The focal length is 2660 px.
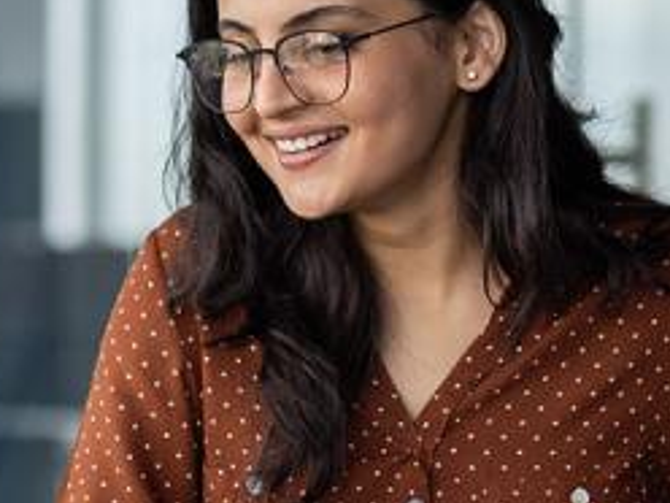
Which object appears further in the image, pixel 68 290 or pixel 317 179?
pixel 68 290

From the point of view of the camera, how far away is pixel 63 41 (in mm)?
3945

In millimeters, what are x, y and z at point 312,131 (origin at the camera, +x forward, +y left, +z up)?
(2046, 18, 92)

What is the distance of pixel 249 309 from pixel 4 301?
5.98 feet

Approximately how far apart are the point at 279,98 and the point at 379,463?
301 millimetres

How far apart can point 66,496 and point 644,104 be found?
2302 millimetres

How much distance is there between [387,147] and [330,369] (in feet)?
0.59

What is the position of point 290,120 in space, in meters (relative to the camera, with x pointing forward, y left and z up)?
(2.04, 0.03, 0.10)

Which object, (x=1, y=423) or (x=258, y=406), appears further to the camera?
(x=1, y=423)

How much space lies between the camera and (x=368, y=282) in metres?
2.17

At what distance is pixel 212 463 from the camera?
2.11m

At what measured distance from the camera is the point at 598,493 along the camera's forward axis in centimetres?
211

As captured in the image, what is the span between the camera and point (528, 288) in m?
2.15

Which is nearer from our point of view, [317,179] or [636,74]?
[317,179]

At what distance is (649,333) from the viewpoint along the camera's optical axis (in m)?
2.15

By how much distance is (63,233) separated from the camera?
396cm

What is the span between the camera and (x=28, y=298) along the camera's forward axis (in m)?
3.94

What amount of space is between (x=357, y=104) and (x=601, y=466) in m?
0.35

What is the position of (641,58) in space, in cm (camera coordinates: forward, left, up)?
(424, -48, 30)

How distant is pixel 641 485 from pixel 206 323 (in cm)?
37

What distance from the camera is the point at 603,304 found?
217 centimetres
